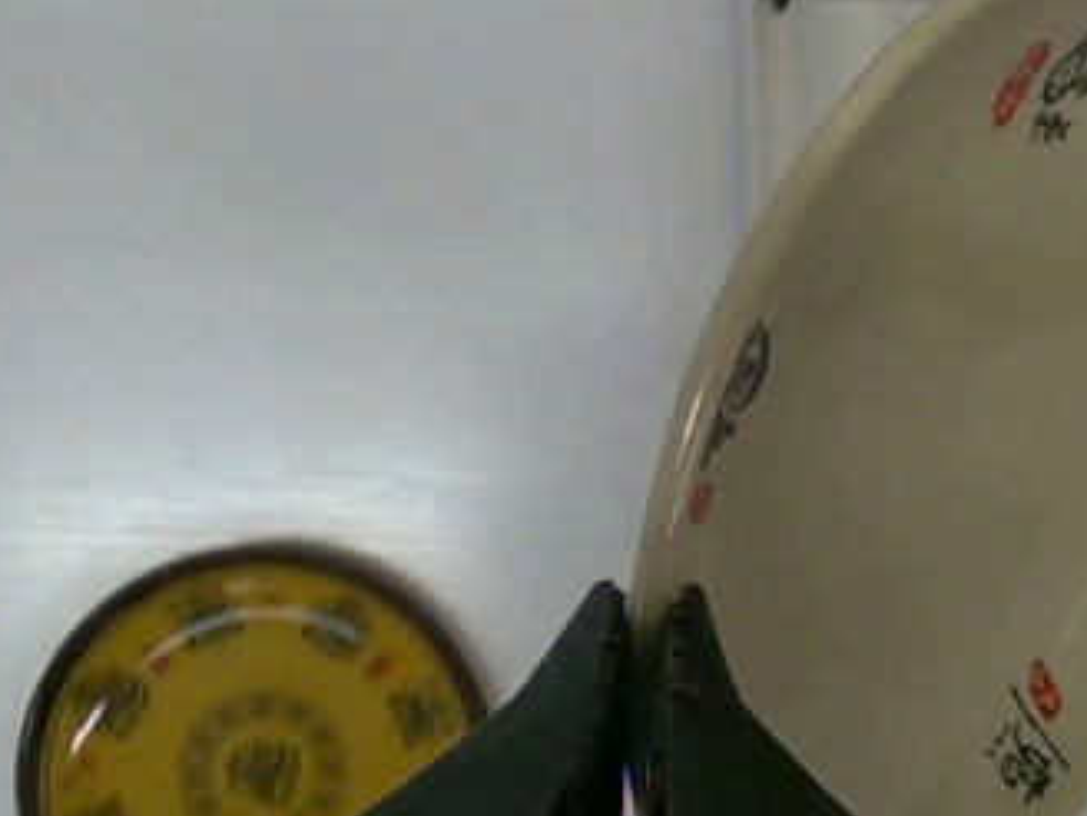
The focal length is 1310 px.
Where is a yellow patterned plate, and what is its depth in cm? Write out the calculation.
Location: (253, 714)
Edges: (38, 693), (482, 693)
Span in the image = 482 - 38 = 444 px
Actual span ≈ 13.9 cm
Distance from the camera = focal length · actual span / span in the image = 1310 · 13.9 / 444 = 41.0 cm
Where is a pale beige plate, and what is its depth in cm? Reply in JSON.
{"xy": [1002, 379], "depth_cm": 20.7}
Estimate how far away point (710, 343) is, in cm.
14.1
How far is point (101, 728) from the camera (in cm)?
42.0
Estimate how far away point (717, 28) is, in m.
0.455
